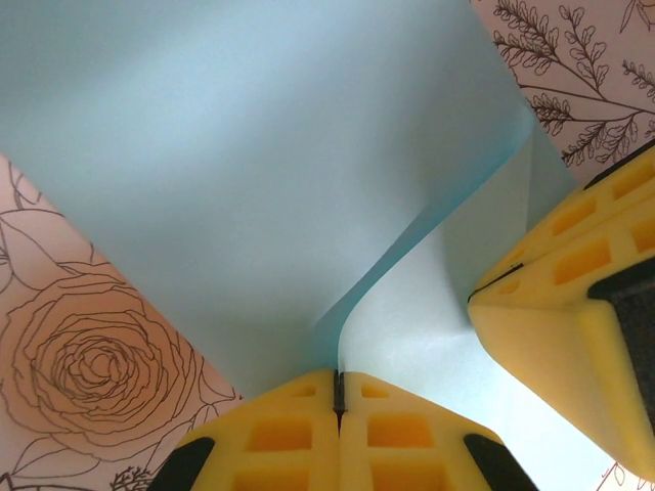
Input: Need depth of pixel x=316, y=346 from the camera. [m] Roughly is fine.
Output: 0.09 m
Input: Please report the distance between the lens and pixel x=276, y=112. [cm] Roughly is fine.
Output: 8 cm
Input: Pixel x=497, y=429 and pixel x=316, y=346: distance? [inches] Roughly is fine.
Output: 2 in
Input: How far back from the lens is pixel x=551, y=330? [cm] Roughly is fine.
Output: 6 cm
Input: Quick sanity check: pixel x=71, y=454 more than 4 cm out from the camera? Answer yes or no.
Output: yes
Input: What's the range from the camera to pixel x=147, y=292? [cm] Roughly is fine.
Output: 8 cm
